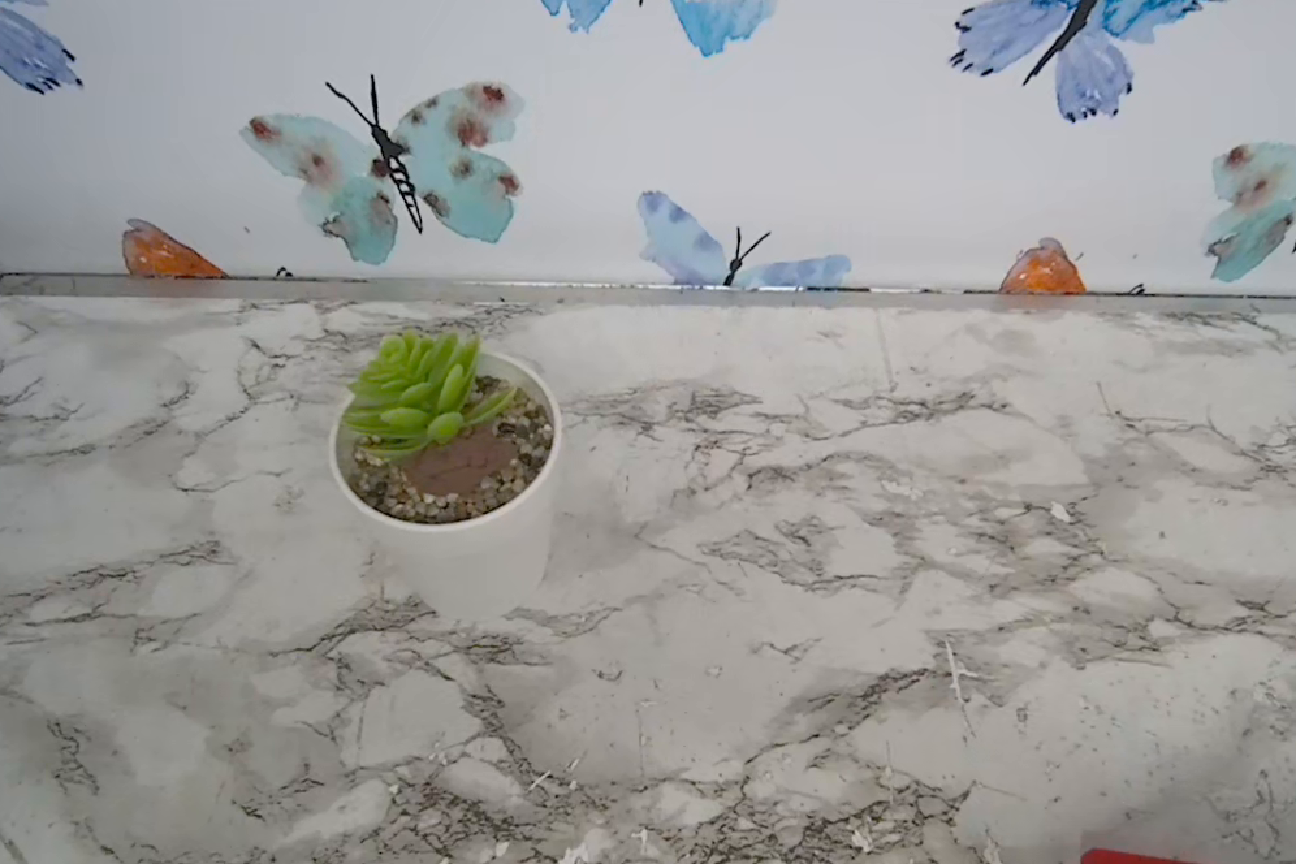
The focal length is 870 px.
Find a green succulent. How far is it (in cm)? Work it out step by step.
Pixel: (414, 405)
Opposite edges: (359, 439), (480, 350)
Span in pixels = √((480 - 359)² + (439 - 350)²) = 150 px
Real span ≈ 5.7 cm
Distance = focal length × real span / span in pixels = 870 × 5.7 / 150 = 33.1 cm
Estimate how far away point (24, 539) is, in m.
0.42
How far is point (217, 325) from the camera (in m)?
0.49
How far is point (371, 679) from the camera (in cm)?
39.2
